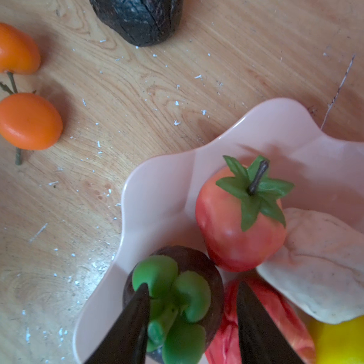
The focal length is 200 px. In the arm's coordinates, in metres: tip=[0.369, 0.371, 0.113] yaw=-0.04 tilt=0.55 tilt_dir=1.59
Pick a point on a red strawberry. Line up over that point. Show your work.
Red strawberry: pixel (227, 232)
Going straight down, the gripper lands at: (191, 286)
Error right in the picture ~ 0.019 m
Error up in the picture ~ 0.022 m
Picture right, in the arm's axes = (cos(yaw), sin(yaw)) = (cos(-0.04), sin(-0.04)) = (0.999, -0.040)
Picture up, in the arm's axes = (-sin(yaw), cos(yaw)) = (0.040, 0.999)
Move = error right * picture right + error up * picture up = 0.019 * (0.999, -0.040) + 0.022 * (0.040, 0.999) = (0.020, 0.021) m
New position = tip + move = (0.369, 0.371) + (0.020, 0.021) = (0.389, 0.392) m
Length of the move = sqrt(0.020**2 + 0.021**2) = 0.029 m
Lined up before the move (within 0.02 m)? 0.029 >= 0.02, so no
